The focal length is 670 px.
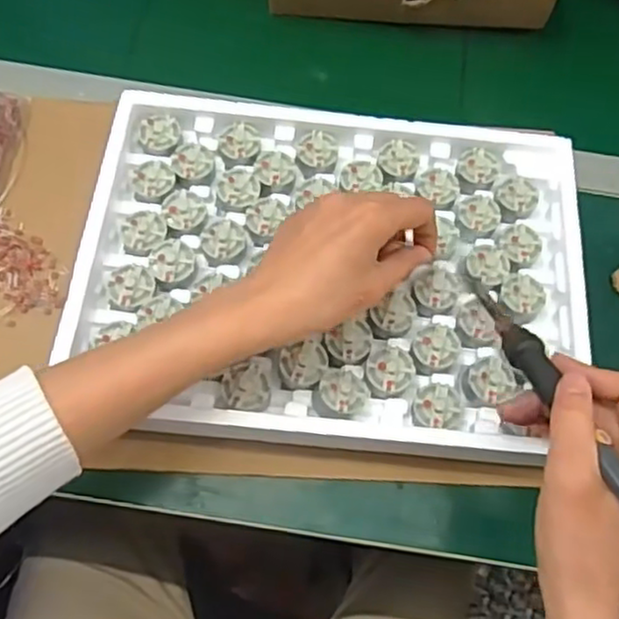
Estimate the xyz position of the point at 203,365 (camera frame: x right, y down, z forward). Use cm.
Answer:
(-5.8, 3.0, 37.2)

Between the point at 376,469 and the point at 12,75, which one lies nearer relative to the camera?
the point at 376,469

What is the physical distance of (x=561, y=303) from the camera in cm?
46.8

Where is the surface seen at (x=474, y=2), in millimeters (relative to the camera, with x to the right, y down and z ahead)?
(148, -275, 588)

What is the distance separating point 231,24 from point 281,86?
0.258 ft

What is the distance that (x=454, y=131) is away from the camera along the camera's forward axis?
0.516m

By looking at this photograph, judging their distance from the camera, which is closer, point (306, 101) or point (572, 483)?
point (572, 483)

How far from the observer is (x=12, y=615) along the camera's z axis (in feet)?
2.048

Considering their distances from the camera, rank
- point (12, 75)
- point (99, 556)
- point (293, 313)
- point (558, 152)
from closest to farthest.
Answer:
point (293, 313)
point (558, 152)
point (12, 75)
point (99, 556)

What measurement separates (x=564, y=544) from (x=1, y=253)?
16.67 inches

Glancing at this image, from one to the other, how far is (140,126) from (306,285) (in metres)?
0.224

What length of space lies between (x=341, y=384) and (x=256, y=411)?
5.7 cm

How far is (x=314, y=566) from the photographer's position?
98.1 cm

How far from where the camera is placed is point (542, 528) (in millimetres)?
351

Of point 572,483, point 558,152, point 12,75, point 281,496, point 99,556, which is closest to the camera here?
point 572,483

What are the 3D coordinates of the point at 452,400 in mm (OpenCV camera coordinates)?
(93, 59, 435)

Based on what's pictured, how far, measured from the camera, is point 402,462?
0.455 meters

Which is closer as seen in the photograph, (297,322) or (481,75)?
(297,322)

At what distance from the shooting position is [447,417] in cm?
43.1

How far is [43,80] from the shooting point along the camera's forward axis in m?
0.569

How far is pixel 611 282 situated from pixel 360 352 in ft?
0.720

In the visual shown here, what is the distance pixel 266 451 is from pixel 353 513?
70mm

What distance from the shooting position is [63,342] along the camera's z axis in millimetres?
432
